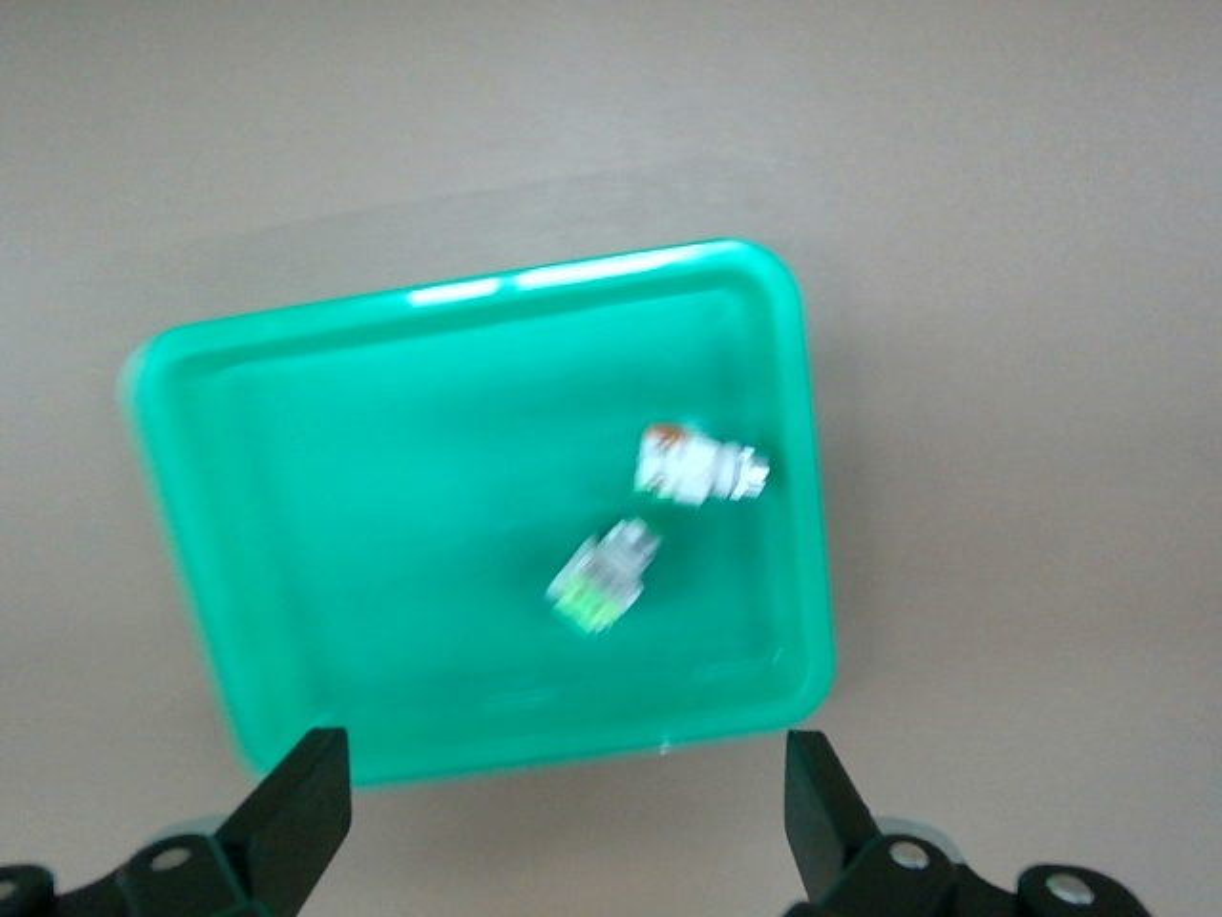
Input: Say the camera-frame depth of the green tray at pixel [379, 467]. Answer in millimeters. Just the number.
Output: 400
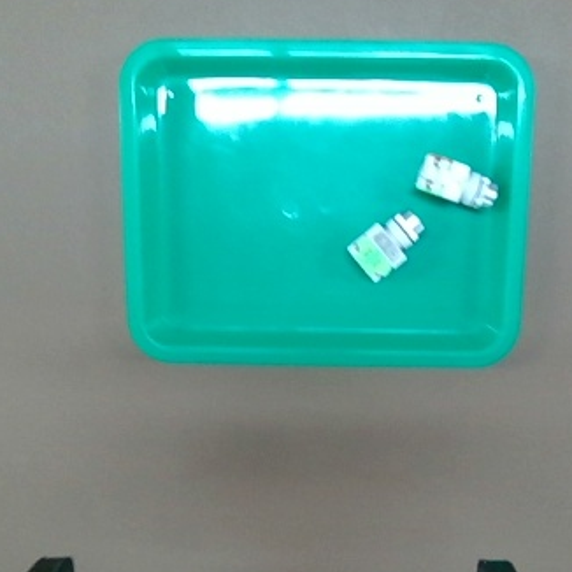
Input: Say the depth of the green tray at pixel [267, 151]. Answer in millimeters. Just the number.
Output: 577
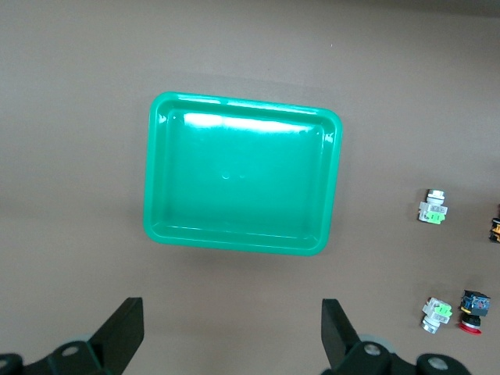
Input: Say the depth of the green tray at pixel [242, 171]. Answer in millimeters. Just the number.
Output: 556
